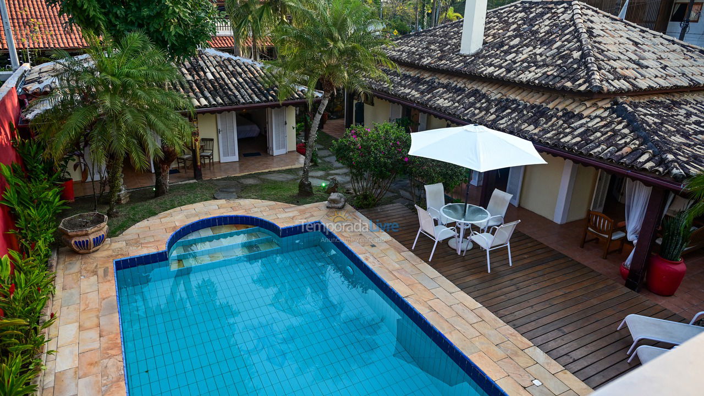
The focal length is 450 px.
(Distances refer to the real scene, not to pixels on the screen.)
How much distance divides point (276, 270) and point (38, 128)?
643 cm

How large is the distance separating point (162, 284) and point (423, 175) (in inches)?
267

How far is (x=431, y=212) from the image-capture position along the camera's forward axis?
37.1 feet

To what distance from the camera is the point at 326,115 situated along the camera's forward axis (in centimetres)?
2289

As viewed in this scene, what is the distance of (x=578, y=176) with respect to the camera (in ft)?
39.1

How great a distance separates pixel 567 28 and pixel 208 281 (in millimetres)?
12378

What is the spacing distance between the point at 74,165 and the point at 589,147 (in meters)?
14.4

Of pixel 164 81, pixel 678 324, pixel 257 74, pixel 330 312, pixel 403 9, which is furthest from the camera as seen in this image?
pixel 403 9

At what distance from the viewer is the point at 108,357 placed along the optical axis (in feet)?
24.1

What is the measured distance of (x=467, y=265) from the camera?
33.9ft

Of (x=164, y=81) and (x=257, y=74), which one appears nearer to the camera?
(x=164, y=81)

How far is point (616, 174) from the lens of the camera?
29.2 ft

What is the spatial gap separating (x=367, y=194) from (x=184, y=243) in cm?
520

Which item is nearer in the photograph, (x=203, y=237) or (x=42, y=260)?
(x=42, y=260)

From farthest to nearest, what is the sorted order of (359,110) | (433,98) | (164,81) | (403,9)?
1. (403,9)
2. (359,110)
3. (433,98)
4. (164,81)

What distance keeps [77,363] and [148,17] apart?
937 cm

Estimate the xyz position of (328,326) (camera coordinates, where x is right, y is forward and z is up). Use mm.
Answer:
(-459, 8711, -2465)

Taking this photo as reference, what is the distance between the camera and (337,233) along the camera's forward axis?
11719 mm

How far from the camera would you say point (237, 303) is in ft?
30.6

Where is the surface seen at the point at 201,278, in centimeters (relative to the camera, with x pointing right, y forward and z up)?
(-341, 1025, -181)

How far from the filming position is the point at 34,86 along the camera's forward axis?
44.4 feet

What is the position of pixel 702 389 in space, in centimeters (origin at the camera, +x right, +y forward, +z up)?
(135, 174, -73)

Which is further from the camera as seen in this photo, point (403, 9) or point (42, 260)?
point (403, 9)
